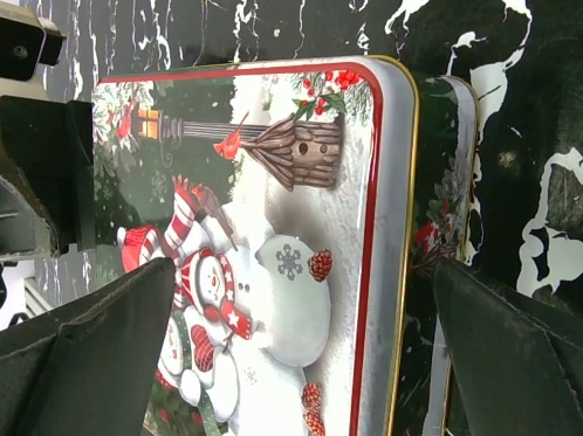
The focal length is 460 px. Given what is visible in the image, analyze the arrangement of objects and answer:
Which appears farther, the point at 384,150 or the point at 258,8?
the point at 258,8

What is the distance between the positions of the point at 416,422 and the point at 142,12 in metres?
0.340

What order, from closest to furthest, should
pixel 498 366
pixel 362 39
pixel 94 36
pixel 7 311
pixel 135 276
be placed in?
1. pixel 498 366
2. pixel 135 276
3. pixel 362 39
4. pixel 94 36
5. pixel 7 311

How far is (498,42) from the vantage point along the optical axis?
15.1 cm

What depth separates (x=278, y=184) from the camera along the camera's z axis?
0.140 m

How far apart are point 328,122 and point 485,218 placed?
74mm

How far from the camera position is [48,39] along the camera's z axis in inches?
11.70

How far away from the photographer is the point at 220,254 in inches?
6.56

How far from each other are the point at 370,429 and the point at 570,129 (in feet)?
0.357

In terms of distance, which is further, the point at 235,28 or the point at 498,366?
the point at 235,28

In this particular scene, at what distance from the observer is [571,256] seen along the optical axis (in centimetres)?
14.0

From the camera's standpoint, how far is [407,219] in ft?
0.398

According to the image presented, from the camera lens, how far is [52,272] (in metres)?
0.618

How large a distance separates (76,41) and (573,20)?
467 millimetres

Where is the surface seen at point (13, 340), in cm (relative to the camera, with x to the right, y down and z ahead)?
(-5.1, 2.3, 8.6)

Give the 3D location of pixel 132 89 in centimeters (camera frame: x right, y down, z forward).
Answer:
(-7.4, -6.0, 21.4)

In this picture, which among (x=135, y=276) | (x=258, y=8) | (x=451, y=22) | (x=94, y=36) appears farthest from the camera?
(x=94, y=36)

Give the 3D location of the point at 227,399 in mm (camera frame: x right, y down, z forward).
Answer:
(-24, 68, 174)

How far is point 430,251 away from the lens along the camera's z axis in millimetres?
132

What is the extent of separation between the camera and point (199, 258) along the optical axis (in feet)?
0.585

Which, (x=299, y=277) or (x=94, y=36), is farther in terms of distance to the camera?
(x=94, y=36)

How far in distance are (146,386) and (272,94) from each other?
0.091 m

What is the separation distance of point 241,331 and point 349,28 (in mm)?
136
